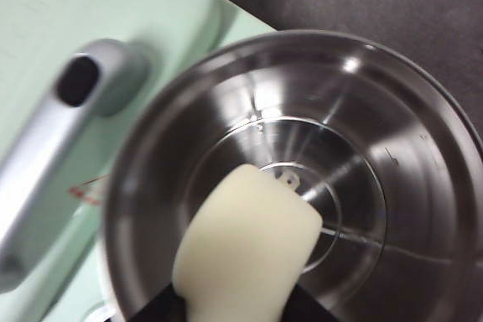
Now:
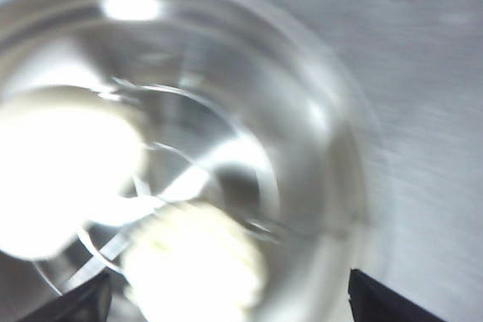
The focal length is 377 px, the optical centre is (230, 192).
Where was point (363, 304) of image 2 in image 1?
on the gripper
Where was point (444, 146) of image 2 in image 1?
out of view
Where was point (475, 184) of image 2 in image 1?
out of view
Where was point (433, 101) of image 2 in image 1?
out of view
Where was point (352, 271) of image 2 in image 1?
on the gripper
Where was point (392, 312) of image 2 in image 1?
on the gripper
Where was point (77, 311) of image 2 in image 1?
on the gripper
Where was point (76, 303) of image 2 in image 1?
on the gripper
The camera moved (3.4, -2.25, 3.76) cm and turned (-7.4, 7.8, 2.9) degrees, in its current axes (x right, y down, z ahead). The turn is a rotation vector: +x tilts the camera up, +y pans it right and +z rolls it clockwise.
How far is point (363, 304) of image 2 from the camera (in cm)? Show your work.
Same point in image 1: it moves with the camera, so can't triangulate
Estimated depth ~ 11.0 cm
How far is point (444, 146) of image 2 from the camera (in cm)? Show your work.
Same point in image 1: out of view, so can't triangulate
Estimated depth ~ 26.1 cm
